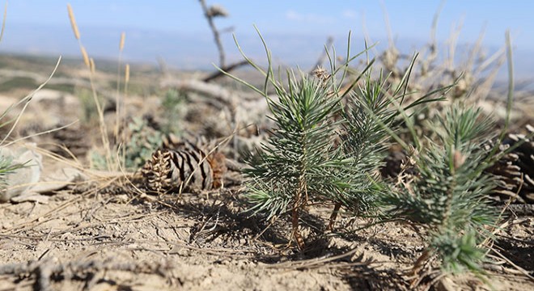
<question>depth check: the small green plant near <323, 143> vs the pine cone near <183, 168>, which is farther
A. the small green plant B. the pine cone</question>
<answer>B. the pine cone</answer>
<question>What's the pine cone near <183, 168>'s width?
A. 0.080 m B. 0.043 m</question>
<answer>B. 0.043 m</answer>
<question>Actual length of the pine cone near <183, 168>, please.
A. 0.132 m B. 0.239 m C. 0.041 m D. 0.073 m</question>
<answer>D. 0.073 m</answer>
